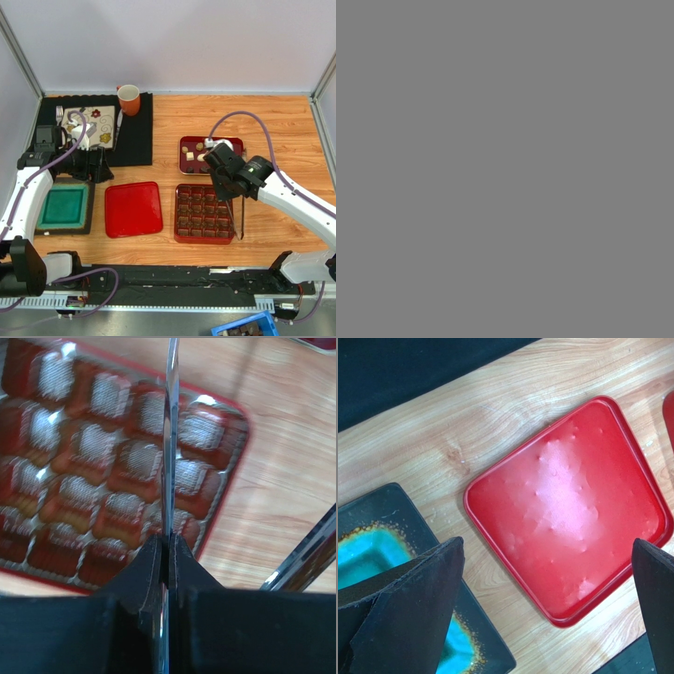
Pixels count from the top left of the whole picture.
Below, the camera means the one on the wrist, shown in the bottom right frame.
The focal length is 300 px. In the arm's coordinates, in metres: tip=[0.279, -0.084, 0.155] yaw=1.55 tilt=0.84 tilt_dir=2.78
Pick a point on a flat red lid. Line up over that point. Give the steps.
Flat red lid: pixel (568, 506)
Spot straight below the gripper: (493, 514)
Error right in the picture ≈ 0.078 m
Error up in the picture ≈ 0.006 m
Picture right, in the arm's axes = (cos(yaw), sin(yaw)) = (cos(1.55), sin(1.55)) = (0.021, 1.000)
Picture up, in the arm's axes = (-sin(yaw), cos(yaw)) = (-1.000, 0.021)
Move = error right * picture right + error up * picture up = 0.078 * (0.021, 1.000) + 0.006 * (-1.000, 0.021) = (-0.004, 0.078) m
New position = tip + move = (0.279, -0.084) + (-0.004, 0.078) = (0.275, -0.006) m
Distance to move = sqrt((-0.004)^2 + 0.078^2) = 0.078 m
Lined up before the move (within 0.02 m)? 0.078 >= 0.02, so no
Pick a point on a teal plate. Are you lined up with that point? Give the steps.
Teal plate: pixel (351, 562)
Spot straight below the gripper: (493, 514)
Error right in the picture ≈ -0.115 m
Error up in the picture ≈ -0.033 m
Picture right, in the arm's axes = (cos(yaw), sin(yaw)) = (cos(1.55), sin(1.55)) = (0.021, 1.000)
Picture up, in the arm's axes = (-sin(yaw), cos(yaw)) = (-1.000, 0.021)
Move = error right * picture right + error up * picture up = -0.115 * (0.021, 1.000) + (-0.033) * (-1.000, 0.021) = (0.031, -0.116) m
New position = tip + move = (0.279, -0.084) + (0.031, -0.116) = (0.310, -0.200) m
Distance to move = sqrt(0.031^2 + (-0.116)^2) = 0.120 m
Lined up (within 0.02 m)? 0.120 >= 0.02, so no
